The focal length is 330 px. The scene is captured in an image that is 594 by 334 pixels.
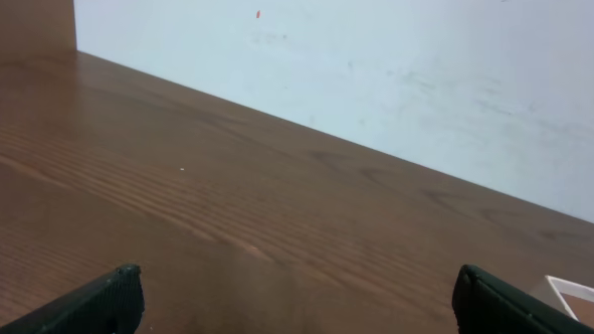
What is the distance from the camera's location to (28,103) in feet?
1.424

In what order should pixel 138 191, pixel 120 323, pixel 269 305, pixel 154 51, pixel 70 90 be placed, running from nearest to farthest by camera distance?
pixel 120 323
pixel 269 305
pixel 138 191
pixel 70 90
pixel 154 51

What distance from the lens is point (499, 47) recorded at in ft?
1.618

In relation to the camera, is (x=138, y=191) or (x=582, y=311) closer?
(x=582, y=311)

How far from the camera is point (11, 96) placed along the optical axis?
0.437m

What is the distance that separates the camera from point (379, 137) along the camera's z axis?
0.595 meters

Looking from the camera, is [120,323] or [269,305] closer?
[120,323]

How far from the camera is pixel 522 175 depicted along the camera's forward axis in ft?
1.906

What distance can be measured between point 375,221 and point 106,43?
58.2 centimetres

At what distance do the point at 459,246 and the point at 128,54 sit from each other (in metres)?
0.645

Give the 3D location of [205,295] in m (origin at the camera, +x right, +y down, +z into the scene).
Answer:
(-0.077, 0.107, 0.272)

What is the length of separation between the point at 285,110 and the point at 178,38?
228 mm

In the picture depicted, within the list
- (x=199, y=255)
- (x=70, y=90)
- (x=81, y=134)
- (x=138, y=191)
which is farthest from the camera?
(x=70, y=90)

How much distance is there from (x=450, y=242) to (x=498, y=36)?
0.316 meters

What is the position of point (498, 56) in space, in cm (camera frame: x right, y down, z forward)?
(30.8, -16.9, 49.9)

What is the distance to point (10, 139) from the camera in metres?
0.365

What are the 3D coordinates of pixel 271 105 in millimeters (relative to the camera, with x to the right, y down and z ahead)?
(-46, -114, 601)

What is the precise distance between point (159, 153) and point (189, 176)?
0.060 meters

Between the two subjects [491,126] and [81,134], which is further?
[491,126]

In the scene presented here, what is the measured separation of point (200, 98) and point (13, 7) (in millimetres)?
308

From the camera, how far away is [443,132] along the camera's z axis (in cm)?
56.9

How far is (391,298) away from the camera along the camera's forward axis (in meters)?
0.324

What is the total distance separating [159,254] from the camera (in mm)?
292
